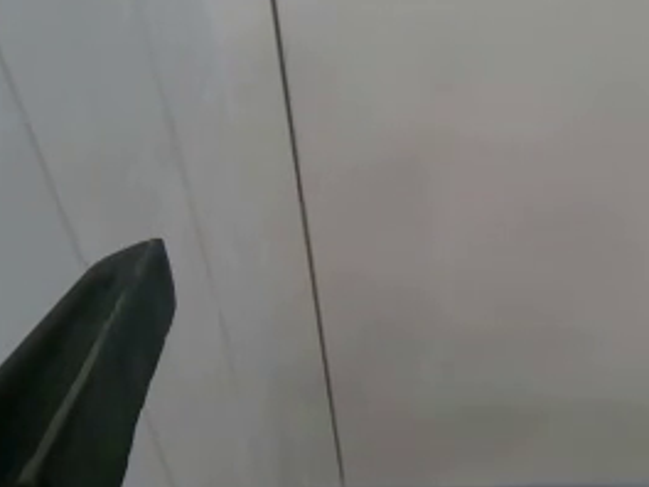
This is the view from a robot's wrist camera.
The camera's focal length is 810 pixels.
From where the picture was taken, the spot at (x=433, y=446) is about 677 mm away.
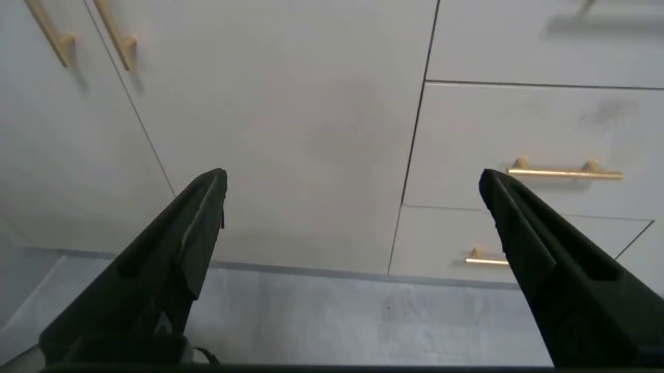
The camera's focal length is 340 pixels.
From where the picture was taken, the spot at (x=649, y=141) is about 438 mm away.
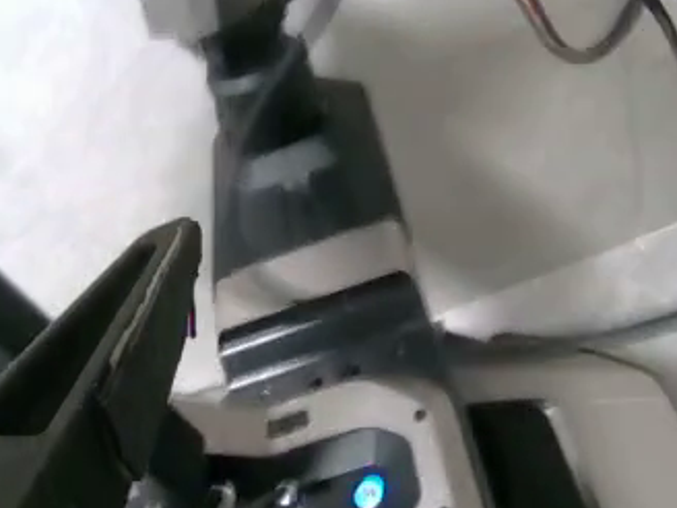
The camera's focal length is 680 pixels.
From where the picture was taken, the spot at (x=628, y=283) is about 899 mm away.
